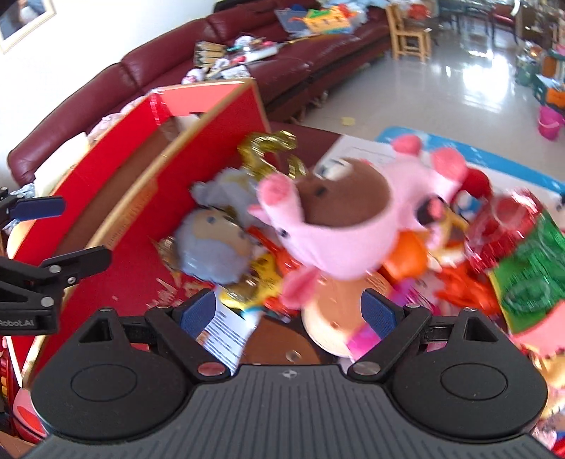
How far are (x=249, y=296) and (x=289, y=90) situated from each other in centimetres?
126.0

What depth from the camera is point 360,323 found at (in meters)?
0.238

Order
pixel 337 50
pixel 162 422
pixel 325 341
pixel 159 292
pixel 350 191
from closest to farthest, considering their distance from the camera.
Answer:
pixel 162 422, pixel 350 191, pixel 325 341, pixel 159 292, pixel 337 50

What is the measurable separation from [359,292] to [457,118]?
1.599m

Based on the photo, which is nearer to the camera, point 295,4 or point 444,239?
point 444,239

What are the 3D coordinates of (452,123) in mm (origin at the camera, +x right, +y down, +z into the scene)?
(976, -641, 1268)

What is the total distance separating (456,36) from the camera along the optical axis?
7.895 ft

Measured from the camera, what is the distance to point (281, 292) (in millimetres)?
222

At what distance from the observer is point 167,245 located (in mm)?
267

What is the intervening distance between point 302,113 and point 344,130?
0.294 metres

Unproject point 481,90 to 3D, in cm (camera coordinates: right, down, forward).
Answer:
(152.9, -111.7, 146.6)

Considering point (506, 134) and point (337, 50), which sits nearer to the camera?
point (506, 134)

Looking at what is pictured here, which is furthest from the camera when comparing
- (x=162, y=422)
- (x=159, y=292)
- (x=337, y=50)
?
(x=337, y=50)

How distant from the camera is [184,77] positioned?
126.1cm

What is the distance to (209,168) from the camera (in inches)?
12.23

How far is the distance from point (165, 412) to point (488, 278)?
33.4 centimetres

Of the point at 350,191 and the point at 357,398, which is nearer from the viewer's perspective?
the point at 357,398

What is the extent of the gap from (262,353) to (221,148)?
0.819ft

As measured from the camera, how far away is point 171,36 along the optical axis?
119.4 centimetres

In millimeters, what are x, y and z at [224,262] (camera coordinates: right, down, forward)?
(-75, 37, 290)

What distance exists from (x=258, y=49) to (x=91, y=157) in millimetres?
1391

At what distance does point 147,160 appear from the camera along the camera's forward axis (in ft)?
1.467

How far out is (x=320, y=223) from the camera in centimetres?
21.7
